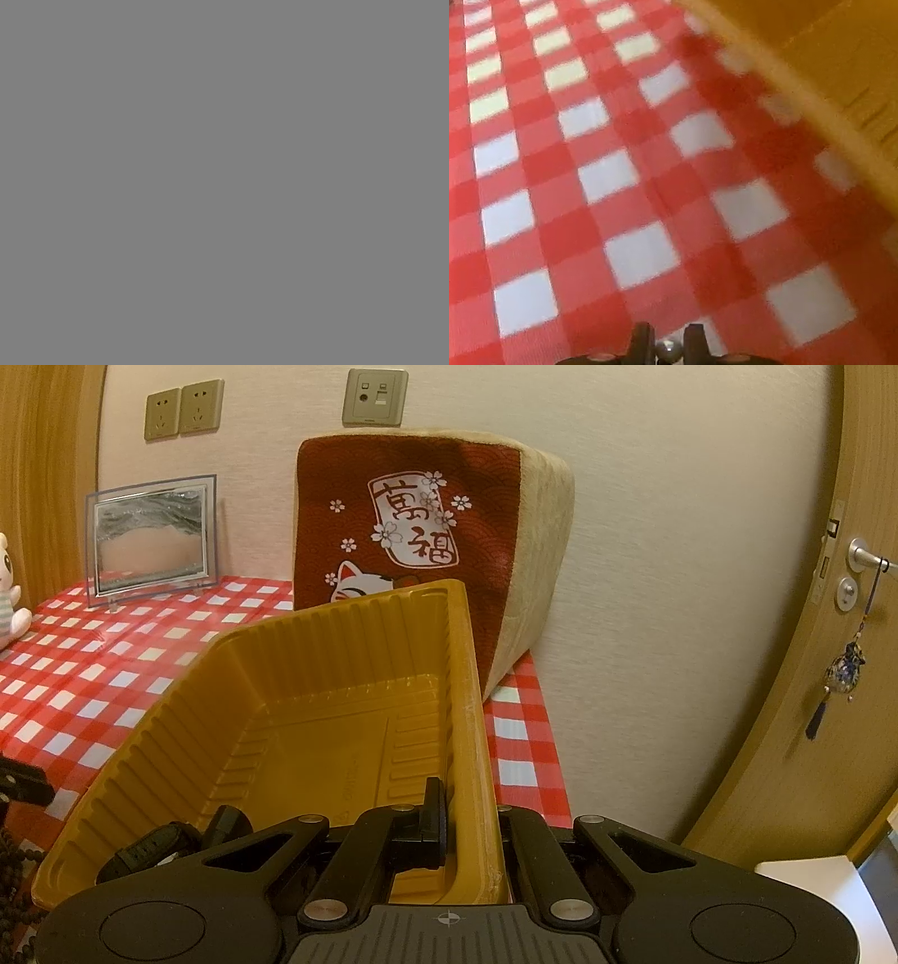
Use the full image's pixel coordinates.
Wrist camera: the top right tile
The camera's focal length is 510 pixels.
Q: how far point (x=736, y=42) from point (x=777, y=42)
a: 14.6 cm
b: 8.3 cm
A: b
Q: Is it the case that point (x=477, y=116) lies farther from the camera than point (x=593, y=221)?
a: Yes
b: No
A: a
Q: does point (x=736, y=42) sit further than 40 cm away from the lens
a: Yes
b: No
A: b
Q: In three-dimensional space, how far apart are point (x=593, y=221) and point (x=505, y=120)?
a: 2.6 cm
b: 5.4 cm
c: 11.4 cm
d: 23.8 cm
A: c
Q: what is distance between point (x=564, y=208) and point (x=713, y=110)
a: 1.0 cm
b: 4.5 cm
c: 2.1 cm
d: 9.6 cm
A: d
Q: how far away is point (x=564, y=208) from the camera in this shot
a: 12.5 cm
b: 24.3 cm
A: b
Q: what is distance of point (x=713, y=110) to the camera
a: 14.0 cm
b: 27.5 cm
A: b
